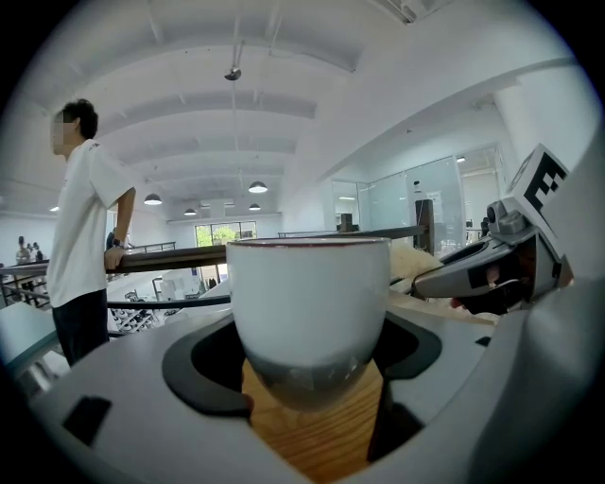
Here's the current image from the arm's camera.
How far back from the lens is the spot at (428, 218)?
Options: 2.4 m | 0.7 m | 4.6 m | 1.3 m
1.3 m
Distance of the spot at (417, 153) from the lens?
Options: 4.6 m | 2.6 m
2.6 m
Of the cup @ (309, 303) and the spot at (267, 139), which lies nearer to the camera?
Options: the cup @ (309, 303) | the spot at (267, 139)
the cup @ (309, 303)
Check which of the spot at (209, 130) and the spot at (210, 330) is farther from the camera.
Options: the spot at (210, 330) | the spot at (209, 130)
the spot at (209, 130)
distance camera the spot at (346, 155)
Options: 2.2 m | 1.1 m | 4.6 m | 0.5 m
2.2 m
